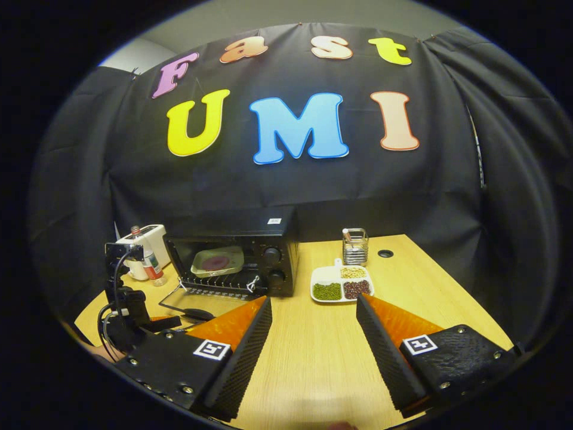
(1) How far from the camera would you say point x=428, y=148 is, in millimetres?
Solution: 575
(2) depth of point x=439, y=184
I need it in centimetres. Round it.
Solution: 60
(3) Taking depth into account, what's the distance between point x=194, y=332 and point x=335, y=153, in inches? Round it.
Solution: 27
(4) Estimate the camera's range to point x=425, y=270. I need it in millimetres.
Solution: 424
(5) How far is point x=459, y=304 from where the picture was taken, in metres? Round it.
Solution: 0.25
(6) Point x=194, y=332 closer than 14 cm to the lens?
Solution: Yes.
